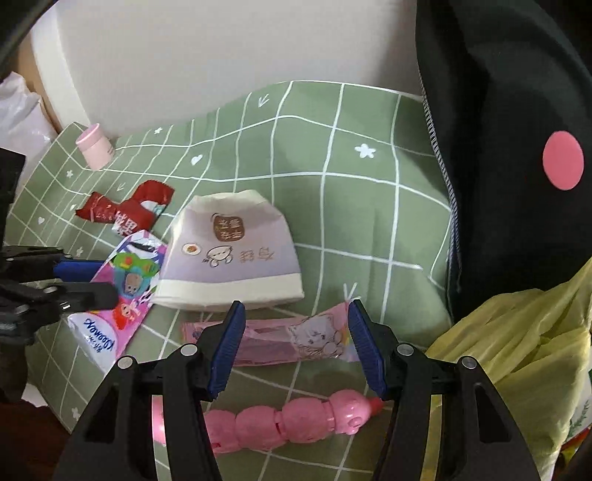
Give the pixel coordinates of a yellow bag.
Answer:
[518, 332]

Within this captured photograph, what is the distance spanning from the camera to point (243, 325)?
4.34 inches

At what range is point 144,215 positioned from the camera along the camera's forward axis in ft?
0.595

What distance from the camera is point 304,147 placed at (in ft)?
0.500

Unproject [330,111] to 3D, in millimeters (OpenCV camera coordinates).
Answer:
(27, -106, 157)

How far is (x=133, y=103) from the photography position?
231 mm

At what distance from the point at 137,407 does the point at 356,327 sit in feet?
0.317

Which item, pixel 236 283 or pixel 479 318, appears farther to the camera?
pixel 236 283

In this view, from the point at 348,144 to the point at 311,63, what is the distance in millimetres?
108

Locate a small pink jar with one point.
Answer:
(94,149)

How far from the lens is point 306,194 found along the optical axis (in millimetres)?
152

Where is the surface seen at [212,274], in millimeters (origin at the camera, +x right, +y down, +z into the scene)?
(-56, 18, 146)

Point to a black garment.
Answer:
(499, 148)

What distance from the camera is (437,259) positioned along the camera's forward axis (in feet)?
0.416

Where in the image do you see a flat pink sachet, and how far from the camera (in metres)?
(274, 342), 0.130 metres

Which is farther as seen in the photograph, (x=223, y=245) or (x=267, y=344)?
(x=223, y=245)

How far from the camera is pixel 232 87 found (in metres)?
0.205

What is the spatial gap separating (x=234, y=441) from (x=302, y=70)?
0.292m

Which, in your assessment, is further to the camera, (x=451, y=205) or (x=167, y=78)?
(x=167, y=78)

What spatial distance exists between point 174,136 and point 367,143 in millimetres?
244

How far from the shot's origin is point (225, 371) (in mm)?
77
